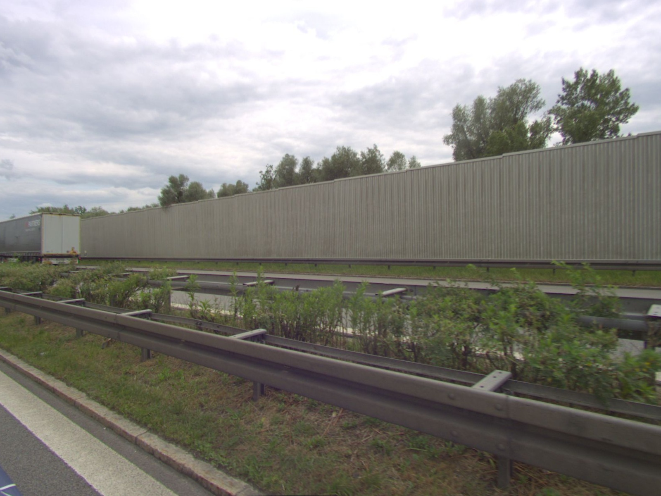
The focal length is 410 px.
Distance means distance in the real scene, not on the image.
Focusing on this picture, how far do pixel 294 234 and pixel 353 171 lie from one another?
1374 inches

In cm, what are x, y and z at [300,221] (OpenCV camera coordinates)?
(-167, -143, 2246)

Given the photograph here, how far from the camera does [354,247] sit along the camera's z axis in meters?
20.3

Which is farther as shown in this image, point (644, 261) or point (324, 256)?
point (324, 256)

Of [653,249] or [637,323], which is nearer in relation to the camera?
[637,323]

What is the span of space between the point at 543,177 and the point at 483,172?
2.10m

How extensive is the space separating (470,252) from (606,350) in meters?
15.4

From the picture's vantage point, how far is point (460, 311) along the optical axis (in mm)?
3313

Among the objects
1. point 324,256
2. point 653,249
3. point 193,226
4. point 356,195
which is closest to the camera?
point 653,249

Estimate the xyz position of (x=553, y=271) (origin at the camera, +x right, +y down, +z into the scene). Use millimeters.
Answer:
(7501, 781, 14527)

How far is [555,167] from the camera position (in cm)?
1510

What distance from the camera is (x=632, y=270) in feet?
40.5

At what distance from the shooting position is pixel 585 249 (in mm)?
14656

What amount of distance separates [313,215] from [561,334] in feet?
63.9

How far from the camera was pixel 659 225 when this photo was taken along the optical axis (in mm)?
13511

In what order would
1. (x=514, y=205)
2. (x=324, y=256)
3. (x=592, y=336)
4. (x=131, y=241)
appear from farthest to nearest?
1. (x=131, y=241)
2. (x=324, y=256)
3. (x=514, y=205)
4. (x=592, y=336)

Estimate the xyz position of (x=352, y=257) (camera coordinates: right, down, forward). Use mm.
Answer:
(1061, 444, 20428)

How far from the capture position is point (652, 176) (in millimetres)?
13533

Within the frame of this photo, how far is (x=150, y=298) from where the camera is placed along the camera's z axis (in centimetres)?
1019

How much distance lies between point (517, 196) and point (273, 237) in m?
13.0

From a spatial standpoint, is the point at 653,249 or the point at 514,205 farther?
the point at 514,205

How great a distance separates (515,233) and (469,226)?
5.51 ft

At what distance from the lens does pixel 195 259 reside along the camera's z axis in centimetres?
2869
